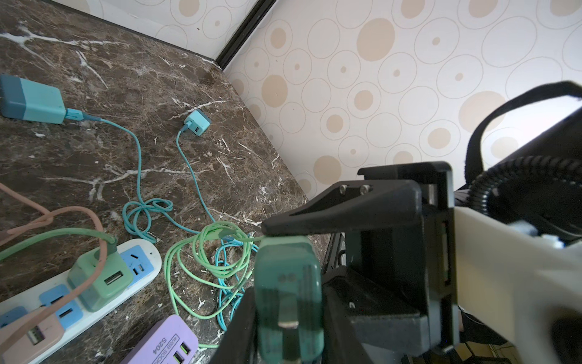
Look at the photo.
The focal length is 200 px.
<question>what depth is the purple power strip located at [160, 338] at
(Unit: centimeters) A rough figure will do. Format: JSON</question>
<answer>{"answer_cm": 21}</answer>
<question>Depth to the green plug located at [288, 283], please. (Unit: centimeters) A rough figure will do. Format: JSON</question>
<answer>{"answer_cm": 8}</answer>
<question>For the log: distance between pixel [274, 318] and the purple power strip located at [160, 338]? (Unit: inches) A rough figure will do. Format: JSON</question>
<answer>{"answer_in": 8}</answer>
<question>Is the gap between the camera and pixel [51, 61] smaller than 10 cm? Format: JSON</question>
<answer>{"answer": false}</answer>
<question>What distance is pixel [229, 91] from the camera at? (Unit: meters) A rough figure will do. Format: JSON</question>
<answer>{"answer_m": 0.68}</answer>
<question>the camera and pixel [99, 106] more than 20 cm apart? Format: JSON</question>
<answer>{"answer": true}</answer>
